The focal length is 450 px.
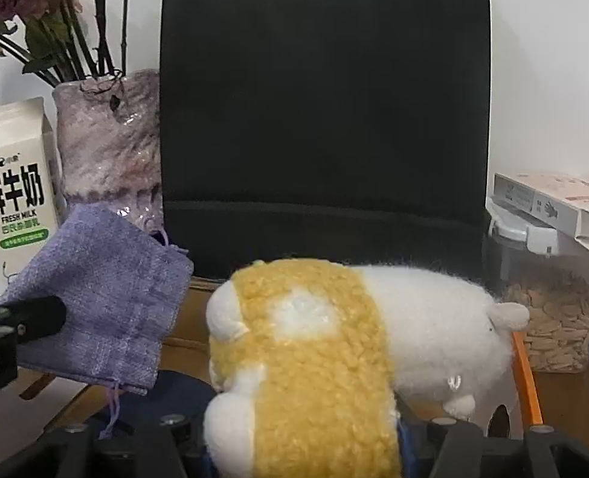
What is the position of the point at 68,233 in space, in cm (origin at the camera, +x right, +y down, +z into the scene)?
(-11.5, -0.6, 20.9)

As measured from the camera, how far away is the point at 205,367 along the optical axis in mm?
347

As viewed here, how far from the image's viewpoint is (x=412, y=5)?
10.18 inches

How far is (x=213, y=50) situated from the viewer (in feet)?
1.039

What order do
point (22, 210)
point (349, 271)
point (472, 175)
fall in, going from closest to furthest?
1. point (349, 271)
2. point (472, 175)
3. point (22, 210)

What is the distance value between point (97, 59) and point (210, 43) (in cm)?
12.1

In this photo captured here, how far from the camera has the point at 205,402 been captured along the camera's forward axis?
0.265 metres

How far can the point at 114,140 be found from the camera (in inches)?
13.64

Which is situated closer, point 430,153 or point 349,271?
point 349,271

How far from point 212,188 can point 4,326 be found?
8.60 inches

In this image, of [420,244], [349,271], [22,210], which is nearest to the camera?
[349,271]

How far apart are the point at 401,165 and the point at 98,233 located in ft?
0.640

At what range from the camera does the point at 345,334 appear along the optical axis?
11.9 centimetres

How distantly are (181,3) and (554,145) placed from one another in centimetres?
34.3

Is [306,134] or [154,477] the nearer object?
[154,477]

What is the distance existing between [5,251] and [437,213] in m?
0.372

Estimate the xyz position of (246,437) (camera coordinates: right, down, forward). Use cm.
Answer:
(-1.1, 4.3, 9.1)

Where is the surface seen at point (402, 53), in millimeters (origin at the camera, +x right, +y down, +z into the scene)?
(69, -123, 272)

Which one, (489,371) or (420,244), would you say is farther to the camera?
(420,244)

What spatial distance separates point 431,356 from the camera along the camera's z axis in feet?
0.436

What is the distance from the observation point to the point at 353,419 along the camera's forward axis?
0.316 feet

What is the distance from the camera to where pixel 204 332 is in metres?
0.365

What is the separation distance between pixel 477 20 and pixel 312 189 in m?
0.166
